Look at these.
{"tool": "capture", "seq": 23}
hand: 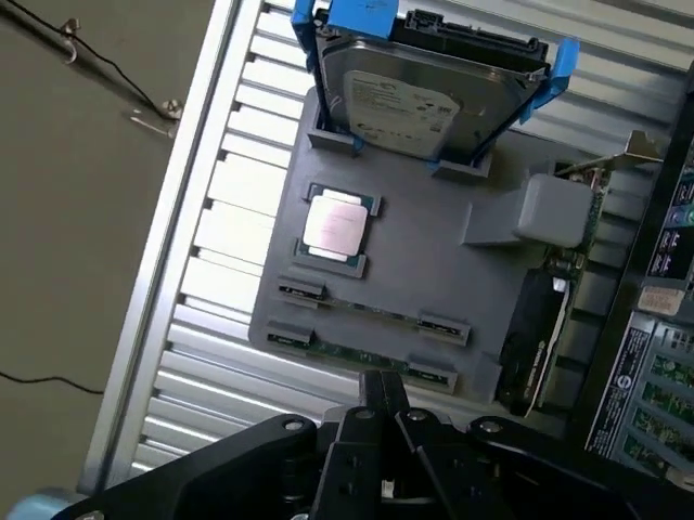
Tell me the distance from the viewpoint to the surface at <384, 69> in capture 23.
7.7 in.
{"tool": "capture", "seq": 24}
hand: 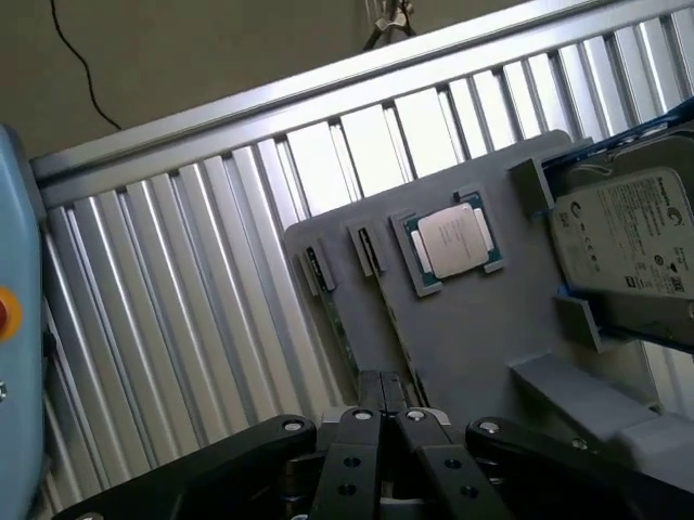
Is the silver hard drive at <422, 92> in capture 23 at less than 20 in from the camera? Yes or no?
Yes.
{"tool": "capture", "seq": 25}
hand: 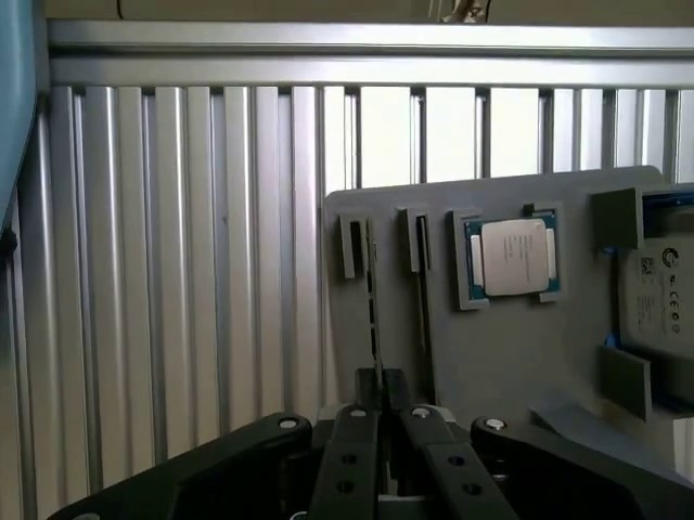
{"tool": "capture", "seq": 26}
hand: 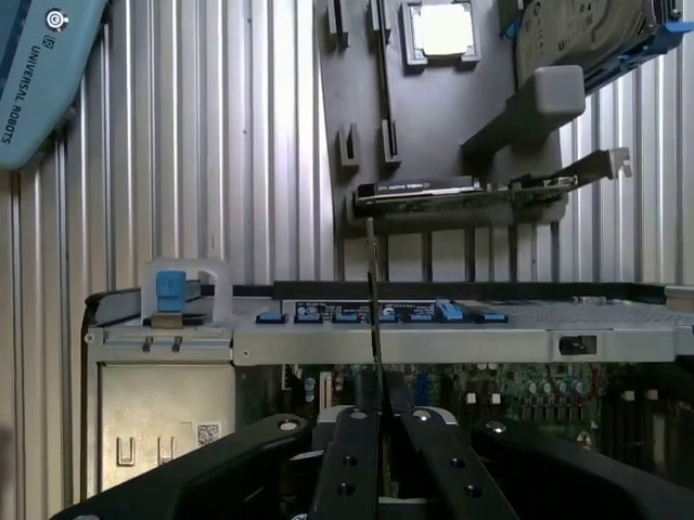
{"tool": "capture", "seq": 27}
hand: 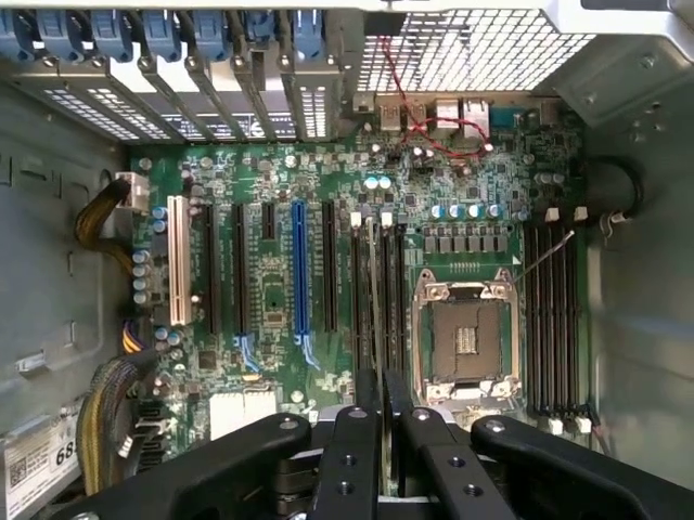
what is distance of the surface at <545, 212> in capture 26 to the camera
15.0 in.
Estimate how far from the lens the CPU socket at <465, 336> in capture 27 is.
12.1 in.
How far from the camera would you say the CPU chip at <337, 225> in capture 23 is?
12.4 in.
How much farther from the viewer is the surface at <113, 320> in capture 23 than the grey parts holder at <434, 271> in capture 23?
34.4 in.
